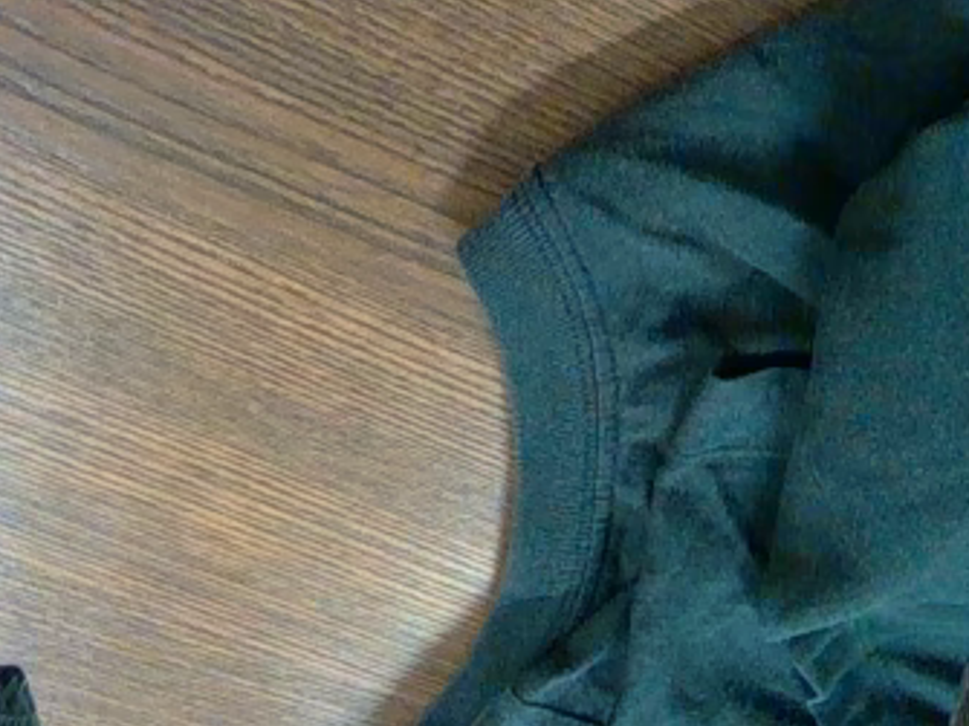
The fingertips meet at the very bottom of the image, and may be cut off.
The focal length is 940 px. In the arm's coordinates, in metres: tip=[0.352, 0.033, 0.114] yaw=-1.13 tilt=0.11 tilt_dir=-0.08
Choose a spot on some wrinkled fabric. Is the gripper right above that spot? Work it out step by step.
Wrinkled fabric: pixel (921, 290)
Spot straight below the gripper: (469, 336)
Error right in the picture: about 0.089 m
Error up in the picture: about 0.017 m
Picture right, in the arm's axes = (cos(yaw), sin(yaw)) = (cos(-1.13), sin(-1.13)) = (0.427, -0.904)
Picture up, in the arm's axes = (-sin(yaw), cos(yaw)) = (0.904, 0.427)
Move = error right * picture right + error up * picture up = 0.089 * (0.427, -0.904) + 0.017 * (0.904, 0.427) = (0.053, -0.073) m
New position = tip + move = (0.352, 0.033) + (0.053, -0.073) = (0.405, -0.040) m
Length of the move = sqrt(0.053^2 + (-0.073)^2) = 0.090 m
Lined up (within 0.02 m)? 0.090 >= 0.02, so no
